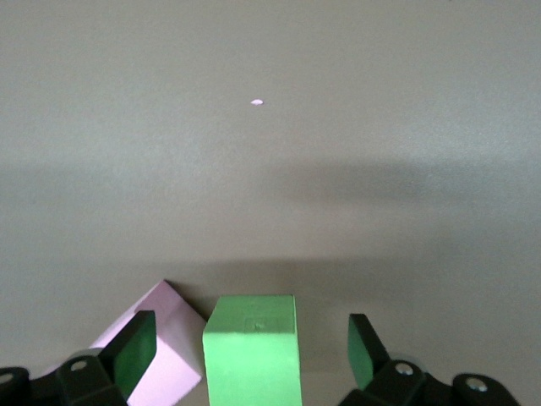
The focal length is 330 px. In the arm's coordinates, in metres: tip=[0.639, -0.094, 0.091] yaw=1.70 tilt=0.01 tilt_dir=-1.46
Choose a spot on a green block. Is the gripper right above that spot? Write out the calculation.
Green block: at (250, 344)
Where the gripper would land: (261, 274)
Offset right in the picture ≈ -0.005 m
Offset up in the picture ≈ -0.028 m
Picture right, in the arm's axes = (cos(yaw), sin(yaw)) = (cos(1.70), sin(1.70)) = (-0.129, 0.992)
Picture up, in the arm's axes = (-sin(yaw), cos(yaw)) = (-0.992, -0.129)
Move = offset right × picture right + offset up × picture up = -0.005 × (-0.129, 0.992) + (-0.028) × (-0.992, -0.129) = (0.028, -0.001) m
Goal = tip + move = (0.639, -0.094) + (0.028, -0.001) = (0.667, -0.095) m
Distance to move = √(0.028² + (-0.001)²) = 0.028 m
Lined up (within 0.02 m)? 0.028 ≥ 0.02, so no
